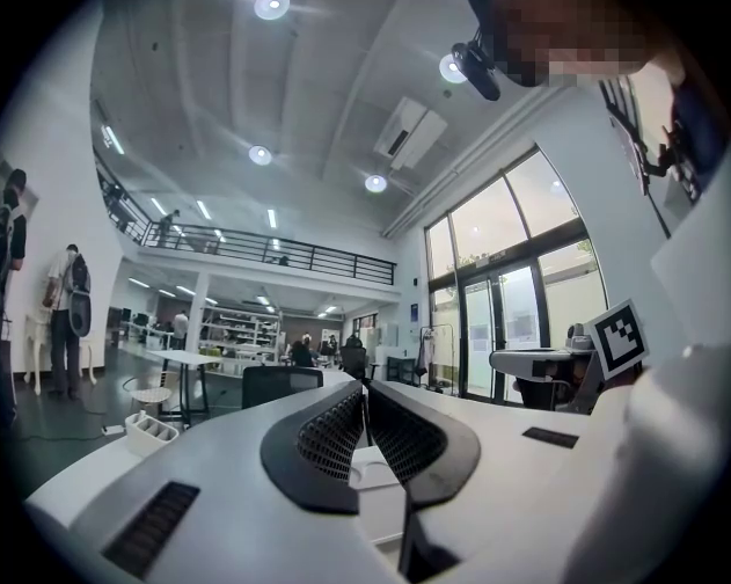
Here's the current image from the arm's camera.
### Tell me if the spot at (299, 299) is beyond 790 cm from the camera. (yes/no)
No.

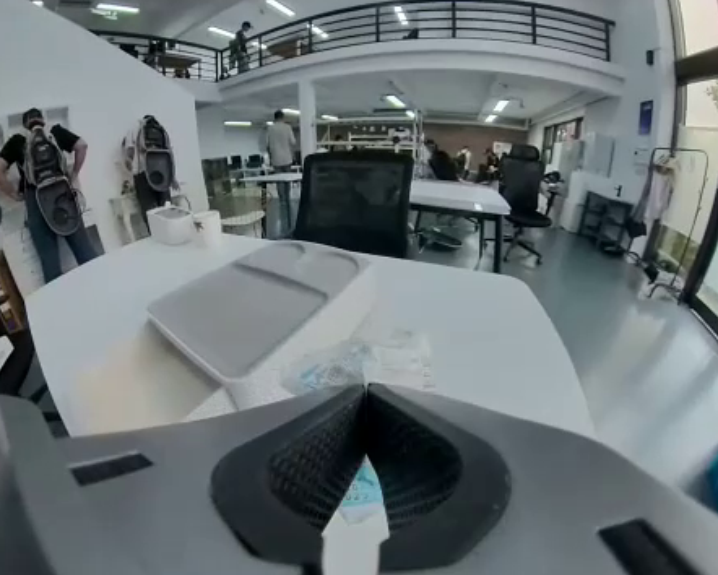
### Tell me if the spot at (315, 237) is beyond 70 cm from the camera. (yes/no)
Yes.

